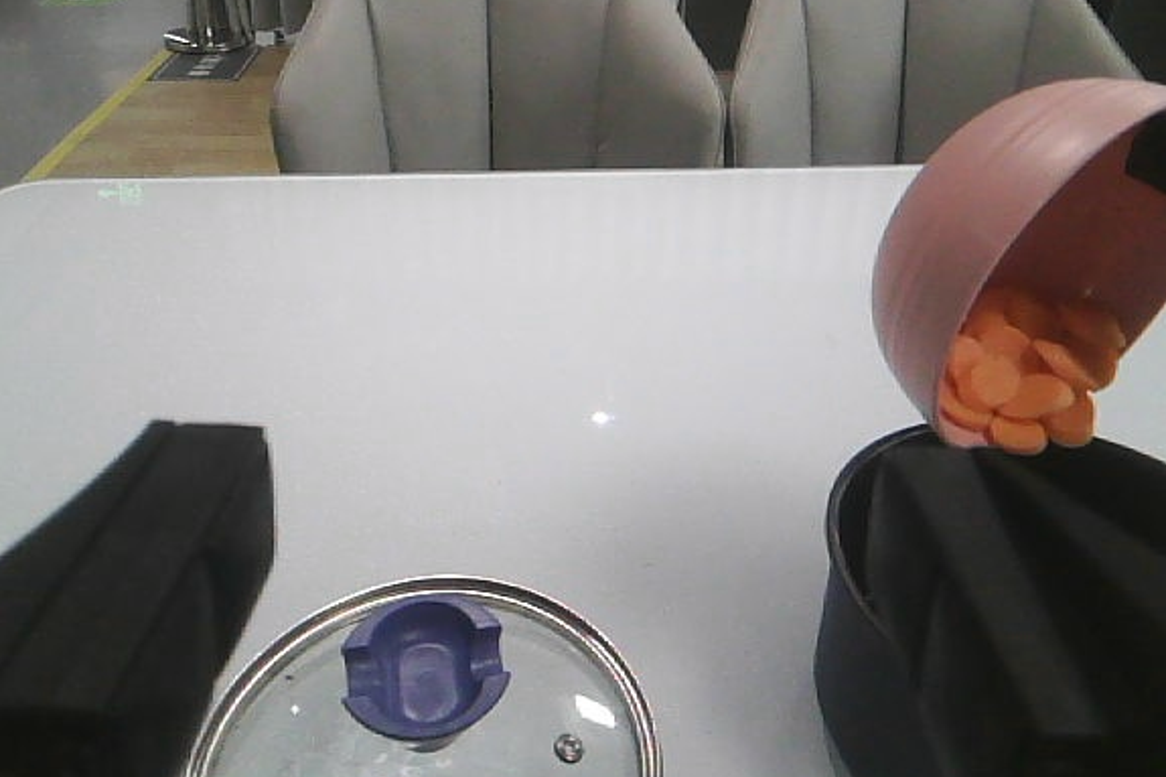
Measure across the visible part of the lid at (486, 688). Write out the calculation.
Real size ≈ 16.3 cm
Opposite edges: (230, 688), (637, 688)
Size in pixels = 637 − 230 = 407 px
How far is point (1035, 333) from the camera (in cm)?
33.9
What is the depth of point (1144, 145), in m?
0.321
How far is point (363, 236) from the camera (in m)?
0.778
